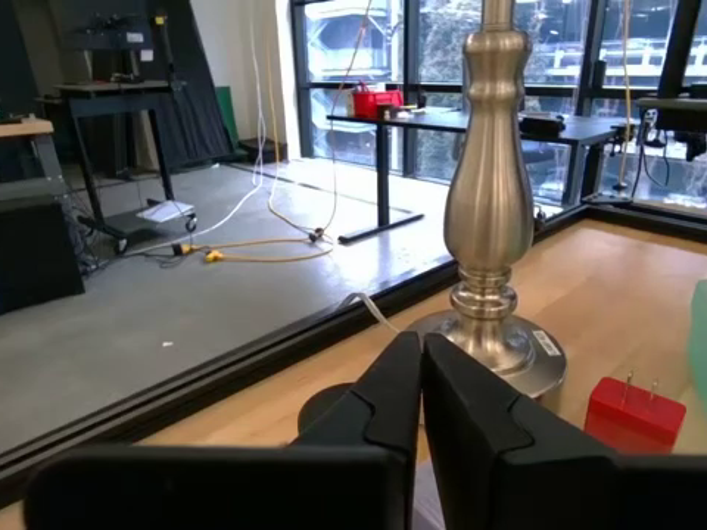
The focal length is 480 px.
estimated depth of point (x=340, y=171) (meters) = 4.73
estimated depth of point (x=433, y=252) (meters) = 2.90
estimated depth of point (x=69, y=364) (meters) = 1.93
estimated depth of point (x=162, y=89) (meters) = 3.00
estimated depth of point (x=90, y=245) (meters) = 3.14
estimated depth of point (x=115, y=140) (meters) = 3.64
point (x=404, y=239) depth (from camera) (meters) = 3.10
Euclidean point (x=162, y=89)–point (x=340, y=171) (meters) = 2.03
